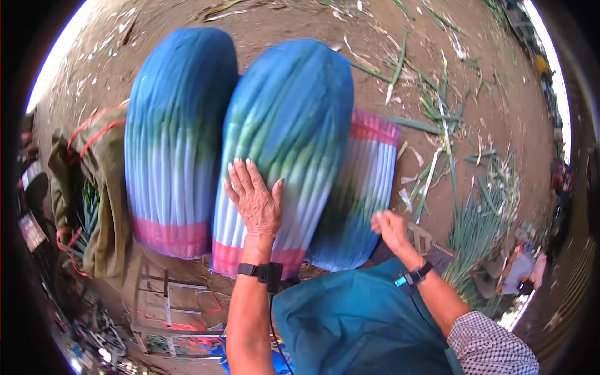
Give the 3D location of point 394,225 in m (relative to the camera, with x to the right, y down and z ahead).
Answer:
(0.206, 0.075, 0.425)

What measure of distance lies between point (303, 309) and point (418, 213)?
896 millimetres

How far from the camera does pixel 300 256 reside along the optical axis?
0.52m

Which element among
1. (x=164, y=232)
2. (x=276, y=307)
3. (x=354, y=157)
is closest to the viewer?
(x=164, y=232)

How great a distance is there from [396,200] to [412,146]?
32.5 centimetres

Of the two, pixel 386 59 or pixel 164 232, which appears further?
pixel 386 59

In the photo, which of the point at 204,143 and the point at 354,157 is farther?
the point at 354,157

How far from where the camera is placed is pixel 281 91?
346 millimetres

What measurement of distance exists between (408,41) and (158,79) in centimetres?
125.3

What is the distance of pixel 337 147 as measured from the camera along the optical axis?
43.3 centimetres

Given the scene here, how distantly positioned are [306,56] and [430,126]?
919 millimetres

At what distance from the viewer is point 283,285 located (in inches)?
25.83

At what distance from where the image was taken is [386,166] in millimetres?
718

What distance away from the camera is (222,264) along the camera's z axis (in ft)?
1.51

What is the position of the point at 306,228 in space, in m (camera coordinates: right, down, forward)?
(-0.006, 0.088, 0.488)

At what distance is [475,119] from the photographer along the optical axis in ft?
3.38

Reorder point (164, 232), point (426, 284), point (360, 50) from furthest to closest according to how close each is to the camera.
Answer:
point (360, 50)
point (164, 232)
point (426, 284)

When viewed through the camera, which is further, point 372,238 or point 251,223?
point 372,238

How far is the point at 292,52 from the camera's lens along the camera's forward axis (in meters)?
0.34

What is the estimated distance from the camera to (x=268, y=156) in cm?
38.8

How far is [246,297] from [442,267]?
119.0 centimetres

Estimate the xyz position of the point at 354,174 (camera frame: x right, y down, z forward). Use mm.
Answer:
(163, -70, 680)

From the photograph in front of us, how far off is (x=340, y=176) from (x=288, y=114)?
37.1 centimetres
